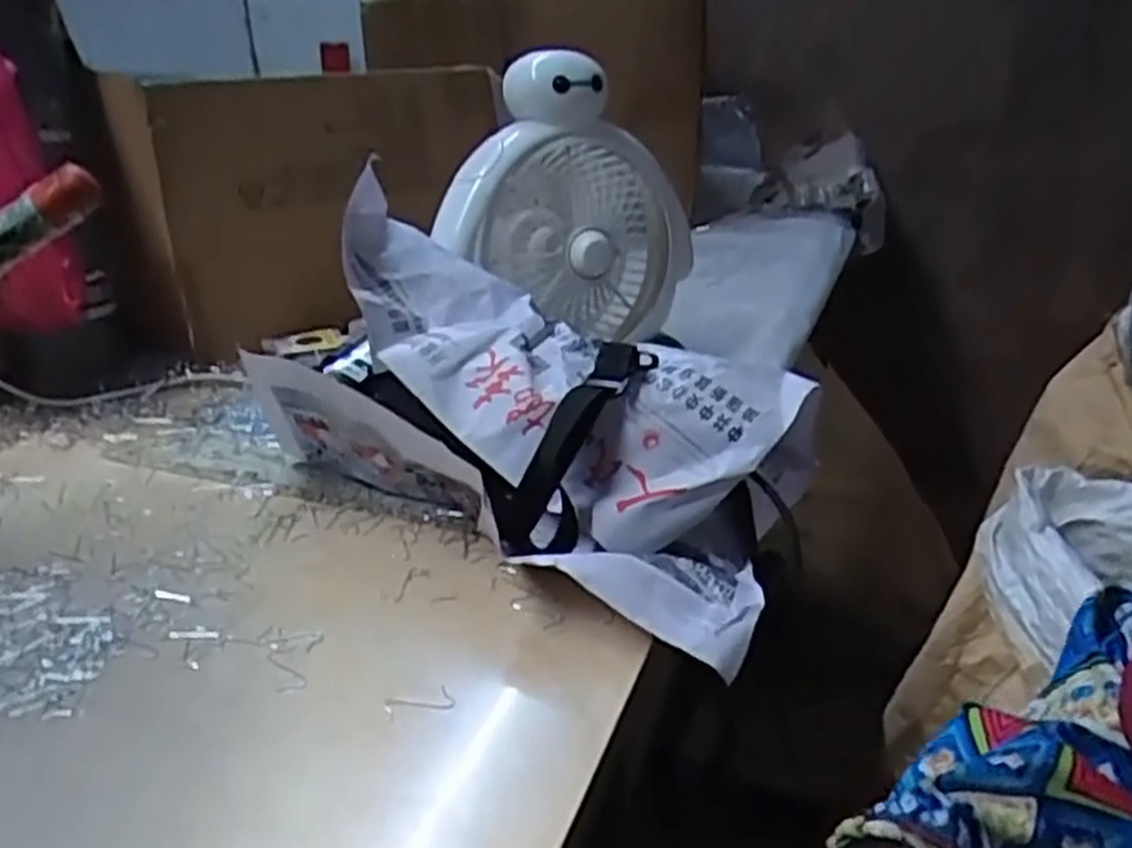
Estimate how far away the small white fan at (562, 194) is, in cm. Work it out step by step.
Edge pixels: (592, 56), (487, 271)
Actual span ≈ 20.7 cm
Span in the image = √((592 - 487)² + (271 - 56)²) = 239 px
Focal length ≈ 890 px
Distance = focal length · actual span / span in the image = 890 · 20.7 / 239 = 77.1 cm
